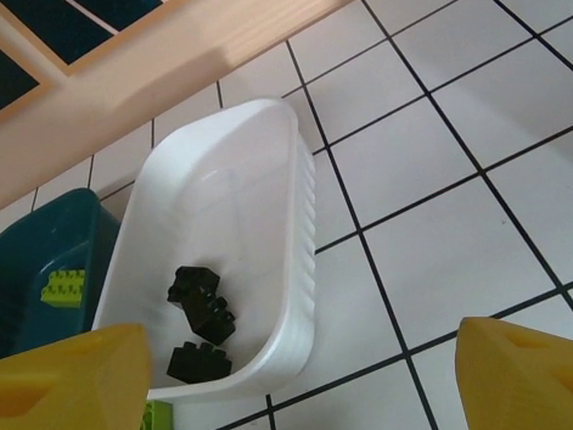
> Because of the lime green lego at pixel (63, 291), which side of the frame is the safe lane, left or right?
Right
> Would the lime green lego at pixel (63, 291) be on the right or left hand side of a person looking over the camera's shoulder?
Left
